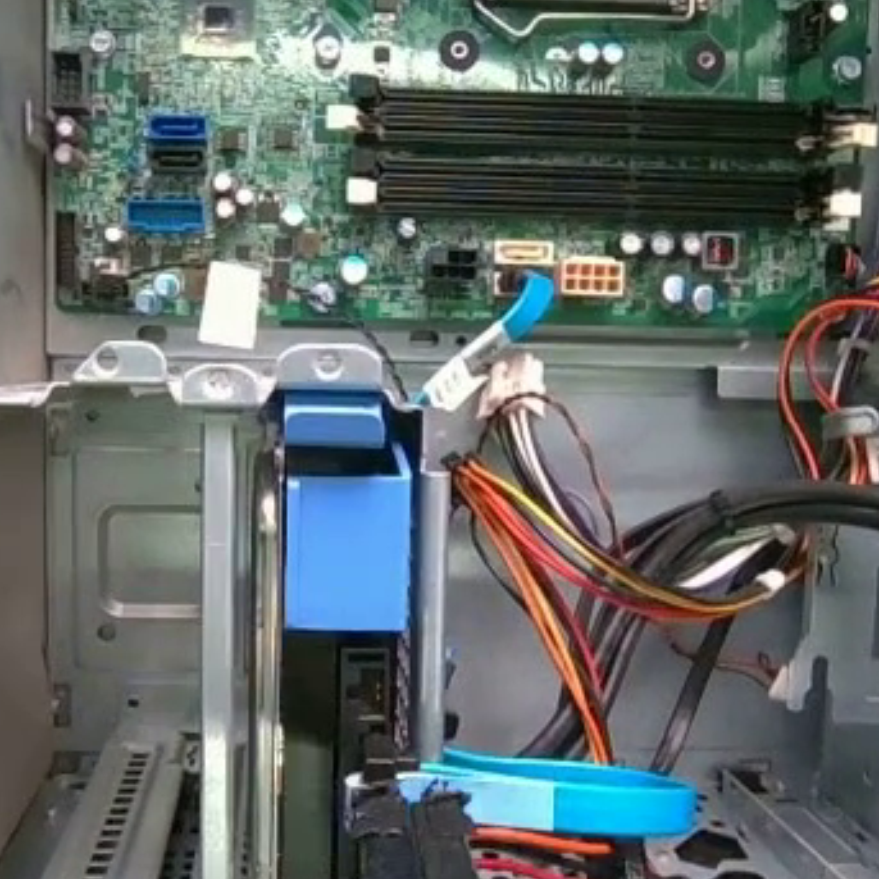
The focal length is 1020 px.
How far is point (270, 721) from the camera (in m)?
0.179
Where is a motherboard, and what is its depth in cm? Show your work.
Pixel: (398, 70)
Edge pixels: (50, 67), (863, 81)
Size in the image = √((863 - 50)² + (81 - 67)²) = 813 px
True size ≈ 24.4 cm
Depth = focal length × true size / size in the image = 1020 × 24.4 / 813 = 30.6 cm
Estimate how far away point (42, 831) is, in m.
0.274
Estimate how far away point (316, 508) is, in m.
0.170
